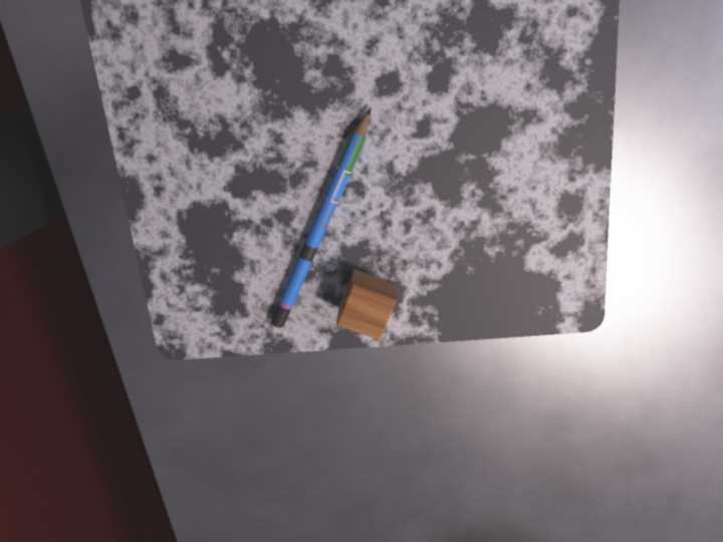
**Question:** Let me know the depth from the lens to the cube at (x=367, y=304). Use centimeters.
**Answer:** 36.6 centimeters.

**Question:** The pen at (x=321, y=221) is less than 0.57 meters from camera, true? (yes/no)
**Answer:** Yes.

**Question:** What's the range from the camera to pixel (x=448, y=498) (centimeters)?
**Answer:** 44.6 centimeters.

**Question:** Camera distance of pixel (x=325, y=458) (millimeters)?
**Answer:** 438 millimeters.

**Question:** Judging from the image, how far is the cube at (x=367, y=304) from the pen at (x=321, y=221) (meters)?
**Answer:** 0.055 meters.

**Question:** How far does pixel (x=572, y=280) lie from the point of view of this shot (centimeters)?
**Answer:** 38.7 centimeters.

